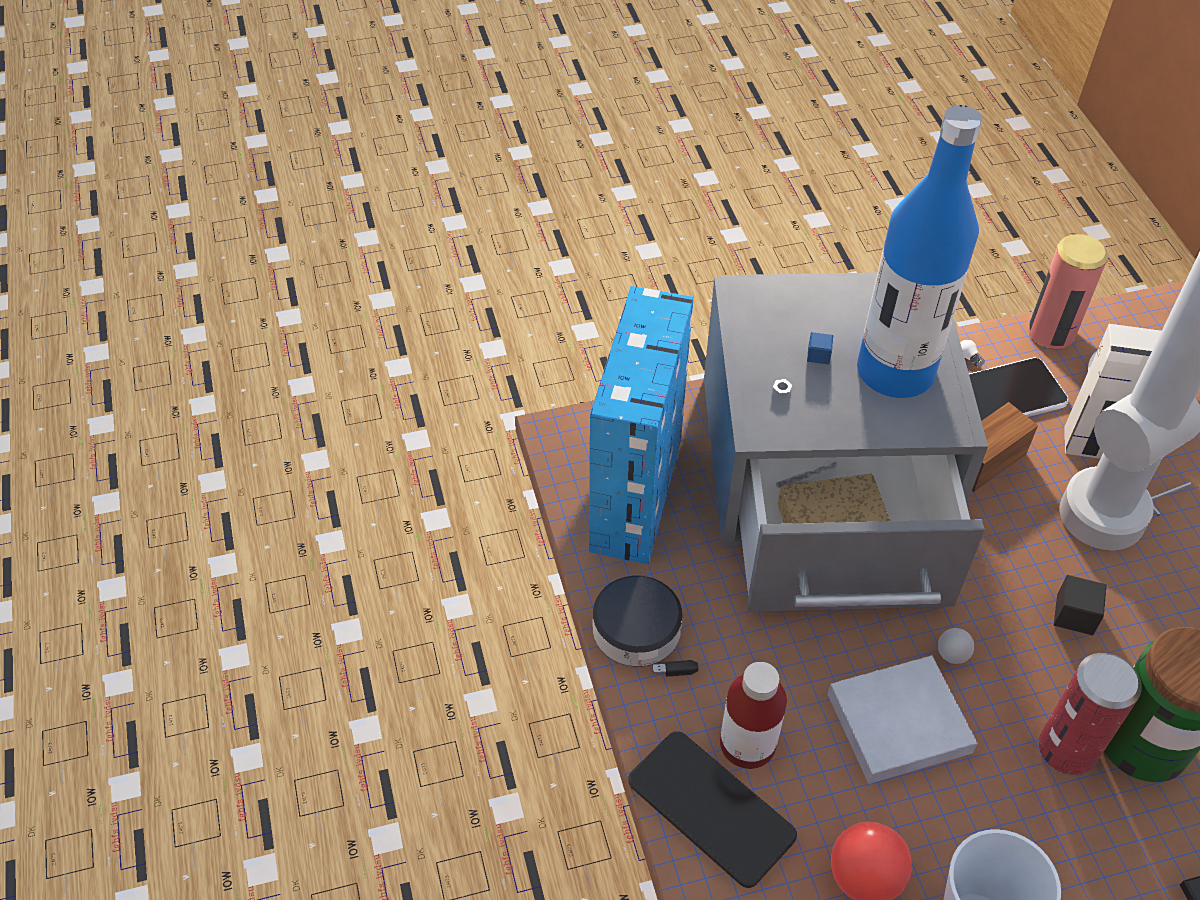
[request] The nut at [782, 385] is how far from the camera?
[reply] 4.3 ft
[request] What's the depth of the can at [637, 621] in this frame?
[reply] 4.3 ft
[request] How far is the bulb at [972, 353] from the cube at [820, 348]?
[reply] 1.0 ft
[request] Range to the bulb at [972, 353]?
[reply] 5.1 ft
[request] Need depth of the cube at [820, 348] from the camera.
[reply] 4.4 ft
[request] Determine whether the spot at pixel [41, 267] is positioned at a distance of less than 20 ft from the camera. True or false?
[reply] true
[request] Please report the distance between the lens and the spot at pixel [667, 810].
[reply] 4.0 ft
